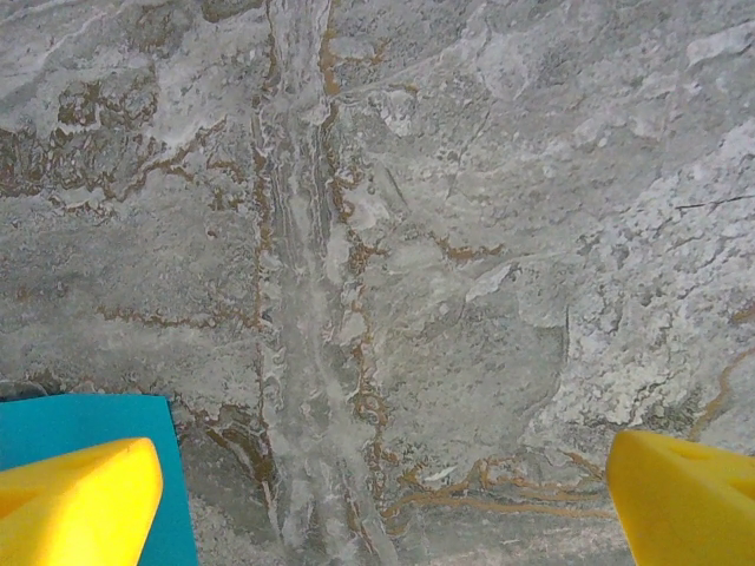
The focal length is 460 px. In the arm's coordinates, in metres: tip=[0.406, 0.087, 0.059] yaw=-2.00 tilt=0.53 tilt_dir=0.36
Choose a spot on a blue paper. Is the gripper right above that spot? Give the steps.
Blue paper: pixel (45, 427)
Going straight down, the gripper lands at: (438, 396)
Gap right in the picture ≈ -0.161 m
Gap up in the picture ≈ -0.026 m
Picture right, in the arm's axes = (cos(yaw), sin(yaw)) = (cos(-2.00), sin(-2.00)) = (-0.416, -0.909)
Picture up, in the arm's axes = (-sin(yaw), cos(yaw)) = (0.909, -0.416)
Move = gap right · picture right + gap up · picture up = -0.161 · (-0.416, -0.909) + (-0.026) · (0.909, -0.416) = (0.043, 0.157) m
Goal = tip + move = (0.406, 0.087) + (0.043, 0.157) = (0.449, 0.244) m
Distance to move = √(0.043² + 0.157²) = 0.163 m
Lined up (within 0.02 m)? 0.163 ≥ 0.02, so no
